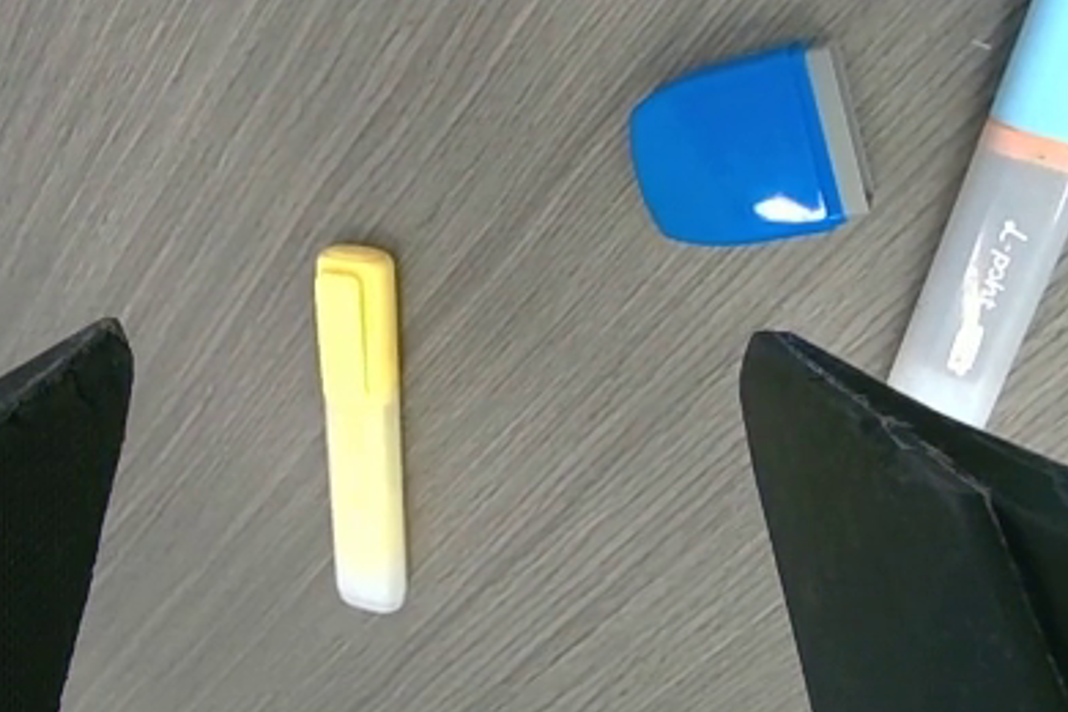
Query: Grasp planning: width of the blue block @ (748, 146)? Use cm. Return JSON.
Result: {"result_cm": 5.0}
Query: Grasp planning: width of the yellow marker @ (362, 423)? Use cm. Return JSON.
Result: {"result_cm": 2.2}
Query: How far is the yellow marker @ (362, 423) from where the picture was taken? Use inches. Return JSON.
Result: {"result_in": 12.4}
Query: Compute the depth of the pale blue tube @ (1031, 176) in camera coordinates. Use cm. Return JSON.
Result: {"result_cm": 22.5}
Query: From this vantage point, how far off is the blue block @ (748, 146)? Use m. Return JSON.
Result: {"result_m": 0.243}
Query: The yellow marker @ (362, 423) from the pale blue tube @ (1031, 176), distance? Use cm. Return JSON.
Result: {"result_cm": 18.8}
